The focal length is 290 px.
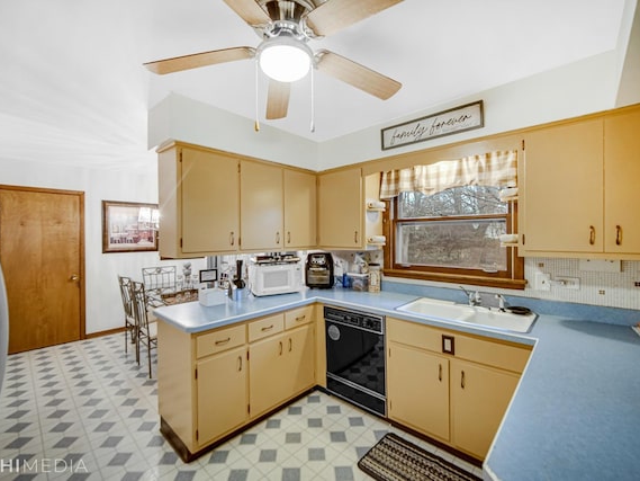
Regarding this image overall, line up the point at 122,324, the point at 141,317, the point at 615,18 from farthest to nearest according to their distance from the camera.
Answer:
the point at 122,324, the point at 141,317, the point at 615,18

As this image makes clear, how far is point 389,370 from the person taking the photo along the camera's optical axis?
7.14ft

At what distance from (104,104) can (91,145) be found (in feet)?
4.06

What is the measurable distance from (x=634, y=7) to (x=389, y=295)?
2.16 m

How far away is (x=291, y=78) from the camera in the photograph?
1.37 metres

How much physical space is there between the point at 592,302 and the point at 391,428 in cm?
159

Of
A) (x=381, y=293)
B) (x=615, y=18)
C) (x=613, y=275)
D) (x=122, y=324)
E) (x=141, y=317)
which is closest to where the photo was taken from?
(x=615, y=18)

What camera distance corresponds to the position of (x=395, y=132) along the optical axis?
2593 millimetres

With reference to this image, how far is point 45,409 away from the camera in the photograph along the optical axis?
97.5 inches

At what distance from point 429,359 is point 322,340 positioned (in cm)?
96

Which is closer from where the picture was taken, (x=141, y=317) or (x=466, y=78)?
(x=466, y=78)

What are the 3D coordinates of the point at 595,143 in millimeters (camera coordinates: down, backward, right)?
(-555, -1693, 1580)

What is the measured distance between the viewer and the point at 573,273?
1.94 metres

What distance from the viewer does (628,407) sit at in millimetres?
982

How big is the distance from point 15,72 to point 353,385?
3.21 metres

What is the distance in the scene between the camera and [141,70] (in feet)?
6.01

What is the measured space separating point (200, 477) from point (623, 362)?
7.52ft

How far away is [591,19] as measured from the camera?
143 centimetres

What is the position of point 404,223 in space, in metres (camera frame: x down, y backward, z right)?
(-0.17, -2.90, 0.83)

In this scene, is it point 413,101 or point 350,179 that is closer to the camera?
point 413,101

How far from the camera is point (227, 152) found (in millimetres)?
2437

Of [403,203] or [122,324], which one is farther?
[122,324]

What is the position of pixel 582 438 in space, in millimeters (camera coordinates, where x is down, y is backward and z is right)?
(560, -834, 740)
